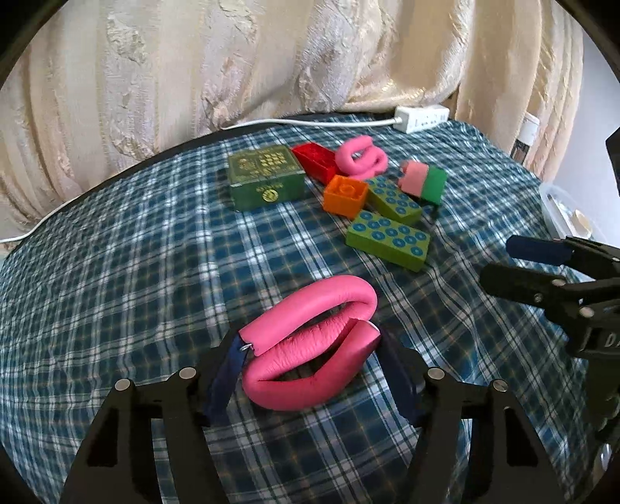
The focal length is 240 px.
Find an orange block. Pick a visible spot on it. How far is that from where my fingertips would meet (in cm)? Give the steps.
Where the fingertips would meet: at (310, 324), depth ≈ 13.1 cm
Orange block: at (345, 195), depth ≈ 19.2 cm
Ahead = object depth − fingertip depth = 19.2 − 13.1 = 6.1 cm
Right of the fingertips ≈ 2.9 cm
Down from the fingertips ≈ -9.1 cm
Distance = √(ahead² + right² + down²) = √(6.1² + 2.9² + (-9.1)²) = 11.3 cm
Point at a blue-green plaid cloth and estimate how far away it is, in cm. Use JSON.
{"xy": [136, 278], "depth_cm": 16.2}
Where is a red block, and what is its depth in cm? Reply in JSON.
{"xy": [317, 160], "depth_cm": 23.0}
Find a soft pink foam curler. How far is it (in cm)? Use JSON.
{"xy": [281, 351], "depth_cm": 10.5}
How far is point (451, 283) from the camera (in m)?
0.156
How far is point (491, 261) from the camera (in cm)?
17.0
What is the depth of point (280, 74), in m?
0.275
